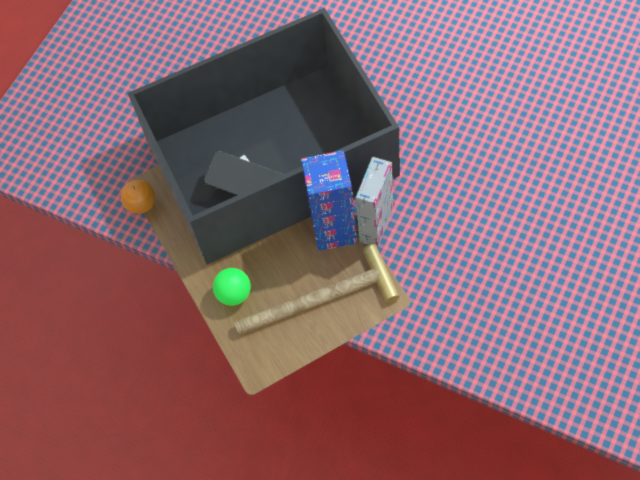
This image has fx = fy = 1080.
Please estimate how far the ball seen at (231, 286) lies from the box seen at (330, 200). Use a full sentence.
The real-world distance between the ball seen at (231, 286) and the box seen at (330, 200) is approximately 24 cm.
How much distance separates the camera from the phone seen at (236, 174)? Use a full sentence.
The phone seen at (236, 174) lies at roughly 199 cm from the camera.
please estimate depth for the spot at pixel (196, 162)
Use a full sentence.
Looking through the camera, the spot at pixel (196, 162) is about 207 cm away.
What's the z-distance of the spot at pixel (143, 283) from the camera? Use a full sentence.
From the viewpoint of this photo, the spot at pixel (143, 283) is 284 cm away.
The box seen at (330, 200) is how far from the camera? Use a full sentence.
The range from the camera to the box seen at (330, 200) is 181 cm.
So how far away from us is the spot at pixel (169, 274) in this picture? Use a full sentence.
In this image, the depth of the spot at pixel (169, 274) is roughly 285 cm.
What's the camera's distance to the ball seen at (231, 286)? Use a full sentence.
The z-distance from the camera to the ball seen at (231, 286) is 188 cm.
